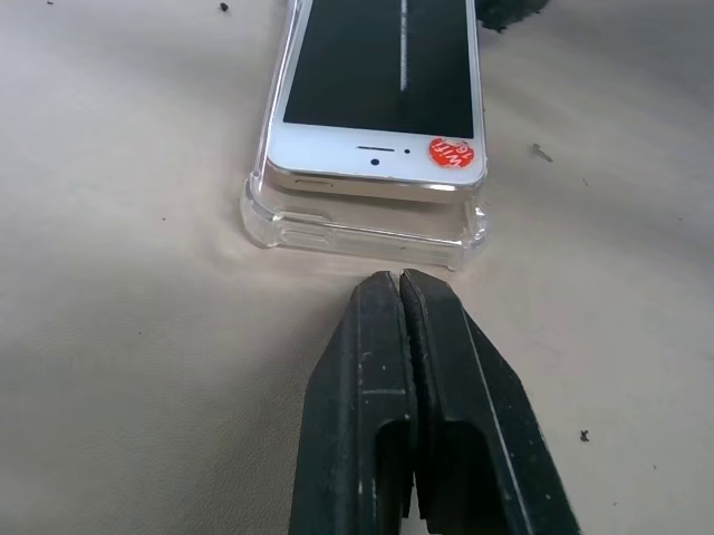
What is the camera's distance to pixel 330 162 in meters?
0.104

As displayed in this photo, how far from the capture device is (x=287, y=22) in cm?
13.6

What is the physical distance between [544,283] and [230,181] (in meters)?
0.087

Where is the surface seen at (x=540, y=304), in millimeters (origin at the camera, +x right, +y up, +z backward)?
(47, -9, -113)

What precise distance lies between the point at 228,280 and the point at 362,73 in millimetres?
66

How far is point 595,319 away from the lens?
11.2 centimetres

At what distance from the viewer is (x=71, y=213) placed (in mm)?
113

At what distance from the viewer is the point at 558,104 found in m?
0.137

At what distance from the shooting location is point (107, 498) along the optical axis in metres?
0.081

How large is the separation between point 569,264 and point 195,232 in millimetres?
101

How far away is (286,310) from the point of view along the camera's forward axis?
0.107 meters

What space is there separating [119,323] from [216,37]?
0.093m

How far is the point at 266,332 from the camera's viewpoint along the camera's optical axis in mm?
102

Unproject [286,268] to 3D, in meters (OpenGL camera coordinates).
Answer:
(-0.018, 0.000, -0.113)

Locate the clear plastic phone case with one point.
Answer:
(335, 232)
